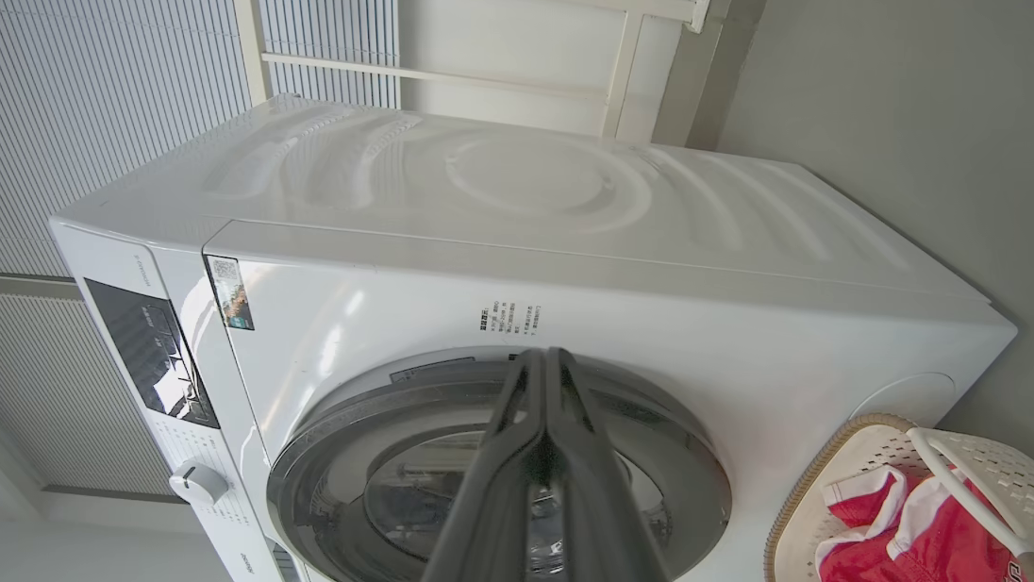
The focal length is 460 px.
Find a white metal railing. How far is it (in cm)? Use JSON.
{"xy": [633, 1], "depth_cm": 103.0}
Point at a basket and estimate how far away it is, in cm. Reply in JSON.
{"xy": [1032, 507], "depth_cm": 31.3}
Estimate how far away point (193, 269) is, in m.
0.367
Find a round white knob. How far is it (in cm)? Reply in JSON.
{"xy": [197, 484], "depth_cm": 50.7}
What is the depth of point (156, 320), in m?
0.399
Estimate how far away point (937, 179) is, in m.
0.512
